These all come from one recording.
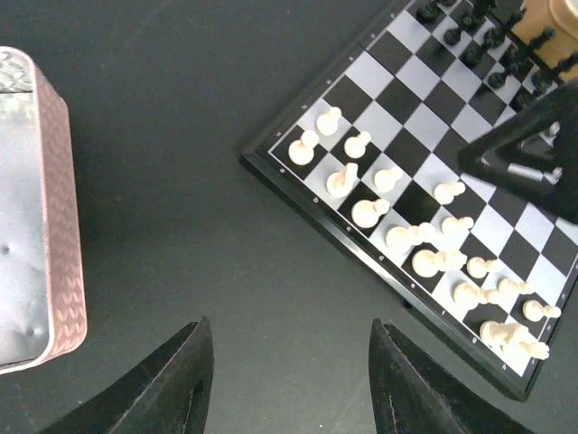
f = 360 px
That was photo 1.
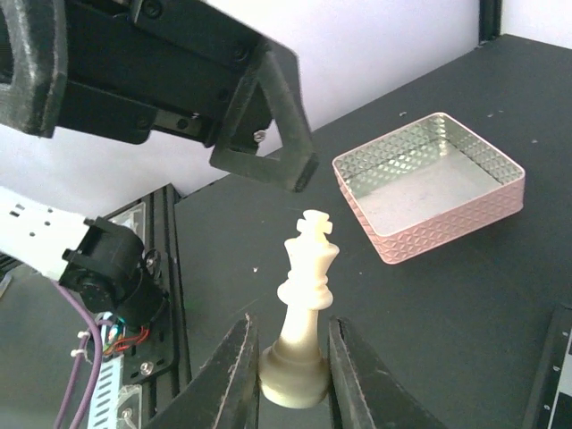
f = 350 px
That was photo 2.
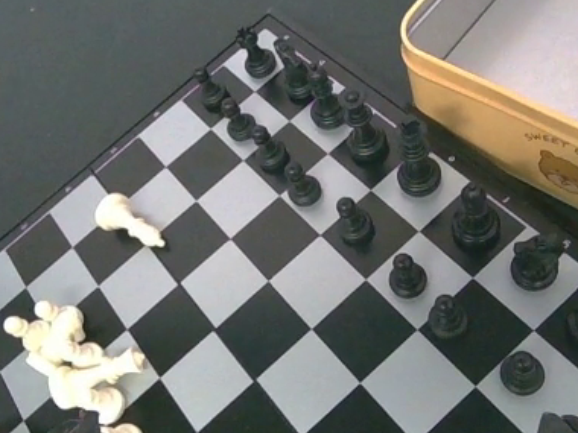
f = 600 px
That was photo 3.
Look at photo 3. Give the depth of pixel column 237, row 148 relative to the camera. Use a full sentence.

From the lens, pixel column 237, row 148 is about 0.311 metres away.

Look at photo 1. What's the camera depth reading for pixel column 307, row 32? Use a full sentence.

The photo places pixel column 307, row 32 at a depth of 0.301 metres.

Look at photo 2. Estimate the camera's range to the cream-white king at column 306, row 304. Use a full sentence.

The cream-white king at column 306, row 304 lies at roughly 0.081 metres from the camera.

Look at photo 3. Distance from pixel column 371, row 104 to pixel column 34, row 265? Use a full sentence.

Pixel column 371, row 104 lies at a distance from pixel column 34, row 265 of about 0.194 metres.

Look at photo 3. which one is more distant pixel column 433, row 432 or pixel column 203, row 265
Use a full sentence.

Between pixel column 433, row 432 and pixel column 203, row 265, the greater distance from the camera belongs to pixel column 203, row 265.

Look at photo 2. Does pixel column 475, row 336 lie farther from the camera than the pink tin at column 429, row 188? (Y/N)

N

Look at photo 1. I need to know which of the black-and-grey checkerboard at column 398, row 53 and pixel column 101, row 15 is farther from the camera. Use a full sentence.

Of the pair the black-and-grey checkerboard at column 398, row 53 and pixel column 101, row 15, the one farther out is the black-and-grey checkerboard at column 398, row 53.

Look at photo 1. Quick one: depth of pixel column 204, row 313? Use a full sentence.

Pixel column 204, row 313 lies at roughly 0.235 metres from the camera.

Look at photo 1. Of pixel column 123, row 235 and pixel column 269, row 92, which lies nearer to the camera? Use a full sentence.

In the comparison between pixel column 123, row 235 and pixel column 269, row 92, the closer to the camera is pixel column 123, row 235.

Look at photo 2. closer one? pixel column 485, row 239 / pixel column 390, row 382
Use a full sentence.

Pixel column 485, row 239 and pixel column 390, row 382 differ in depth, and the closer of them is pixel column 390, row 382.

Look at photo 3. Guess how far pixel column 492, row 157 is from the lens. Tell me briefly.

The scene depth at pixel column 492, row 157 is 0.275 metres.

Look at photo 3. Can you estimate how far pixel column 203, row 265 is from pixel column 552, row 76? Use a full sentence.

In the real scene, pixel column 552, row 76 and pixel column 203, row 265 are separated by 0.193 metres, point to point.

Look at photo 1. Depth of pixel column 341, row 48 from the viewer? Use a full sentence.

Judging by eye, pixel column 341, row 48 is 0.305 metres from the camera.

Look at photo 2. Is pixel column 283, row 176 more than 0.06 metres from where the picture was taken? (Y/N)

Y

